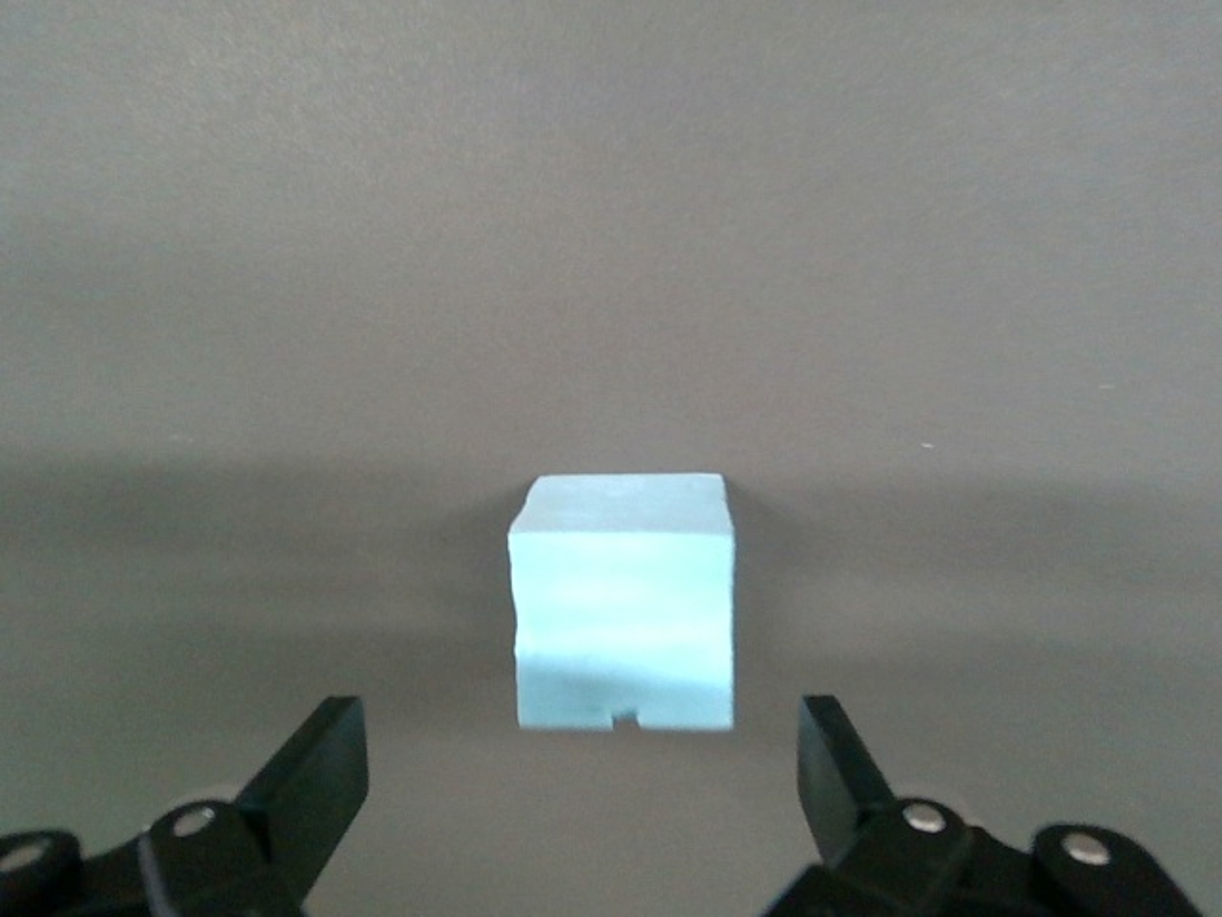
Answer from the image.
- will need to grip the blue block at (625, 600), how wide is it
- Around 2.3 inches.
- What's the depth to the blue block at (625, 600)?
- Around 7.9 inches.
